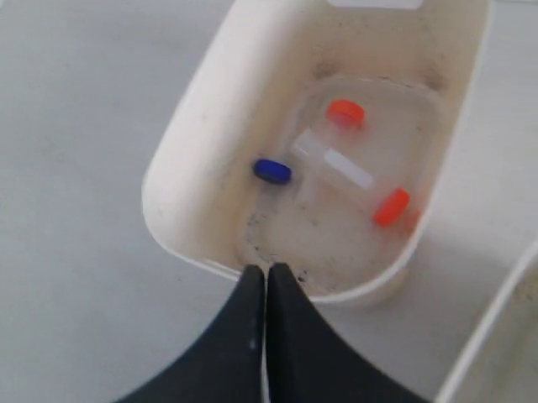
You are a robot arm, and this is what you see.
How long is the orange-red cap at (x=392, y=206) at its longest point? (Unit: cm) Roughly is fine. I'd say 3 cm.
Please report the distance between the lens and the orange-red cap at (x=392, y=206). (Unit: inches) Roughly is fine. That's 13 in.
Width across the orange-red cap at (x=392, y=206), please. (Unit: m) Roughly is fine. The orange-red cap at (x=392, y=206): about 0.02 m.
